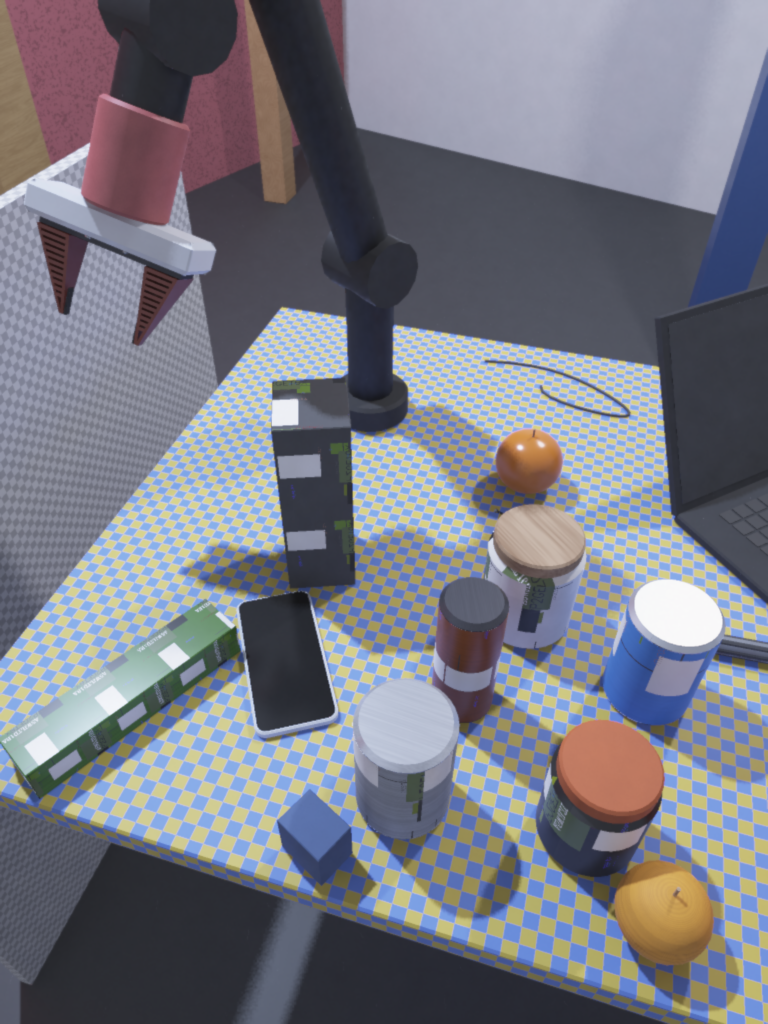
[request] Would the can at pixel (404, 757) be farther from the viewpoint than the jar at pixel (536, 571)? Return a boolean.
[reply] false
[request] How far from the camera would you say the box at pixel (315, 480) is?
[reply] around 664 millimeters
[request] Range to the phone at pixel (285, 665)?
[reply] around 684 millimeters
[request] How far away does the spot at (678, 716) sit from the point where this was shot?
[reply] around 647 millimeters
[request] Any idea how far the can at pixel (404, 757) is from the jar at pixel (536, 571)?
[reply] around 204 millimeters
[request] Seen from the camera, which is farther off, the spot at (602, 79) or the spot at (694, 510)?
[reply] the spot at (602, 79)
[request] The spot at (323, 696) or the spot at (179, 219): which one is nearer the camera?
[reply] the spot at (323, 696)
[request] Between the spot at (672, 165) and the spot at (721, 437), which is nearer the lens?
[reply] the spot at (721, 437)
